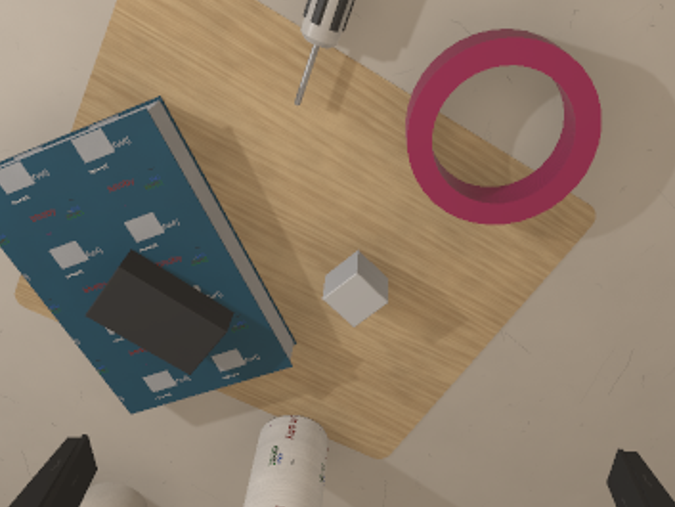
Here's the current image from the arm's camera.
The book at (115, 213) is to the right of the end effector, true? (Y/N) N.
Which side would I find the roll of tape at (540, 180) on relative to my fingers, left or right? Right.
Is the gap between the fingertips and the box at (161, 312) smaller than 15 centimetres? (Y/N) N.
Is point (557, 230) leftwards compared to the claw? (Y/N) N.
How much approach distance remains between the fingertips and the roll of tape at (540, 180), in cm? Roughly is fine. 24 centimetres.
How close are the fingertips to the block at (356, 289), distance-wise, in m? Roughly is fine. 0.25 metres.
